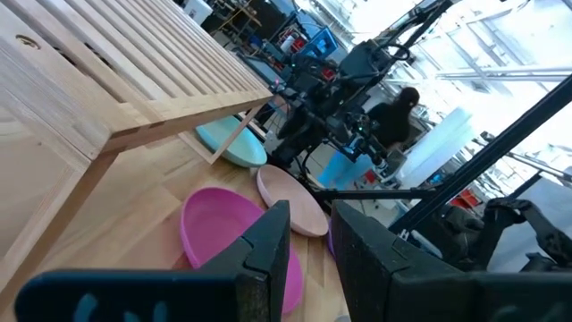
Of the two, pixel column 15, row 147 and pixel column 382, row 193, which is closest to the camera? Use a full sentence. Comparing how far pixel column 15, row 147 and pixel column 382, row 193 are from the camera, the nearer is pixel column 15, row 147.
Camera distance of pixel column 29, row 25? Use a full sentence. By my estimate, pixel column 29, row 25 is 13.8 centimeters from the camera.
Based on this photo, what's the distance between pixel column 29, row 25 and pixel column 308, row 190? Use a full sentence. Measured point to point, pixel column 29, row 25 and pixel column 308, row 190 are 68.3 centimeters apart.
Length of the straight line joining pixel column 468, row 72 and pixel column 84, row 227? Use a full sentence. Pixel column 468, row 72 and pixel column 84, row 227 sit about 542.0 centimeters from each other.
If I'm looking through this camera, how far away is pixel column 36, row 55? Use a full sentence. Pixel column 36, row 55 appears at a camera distance of 12.3 centimeters.
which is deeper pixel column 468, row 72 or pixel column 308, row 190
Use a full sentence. Ranking pixel column 468, row 72 and pixel column 308, row 190 by depth, the farther comes out as pixel column 468, row 72.
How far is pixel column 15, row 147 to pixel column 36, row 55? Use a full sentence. The 3D distance between pixel column 15, row 147 and pixel column 36, row 55 comes to 22.6 centimeters.
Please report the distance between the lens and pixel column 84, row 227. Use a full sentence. Measured from the camera, pixel column 84, row 227 is 26.9 centimeters away.
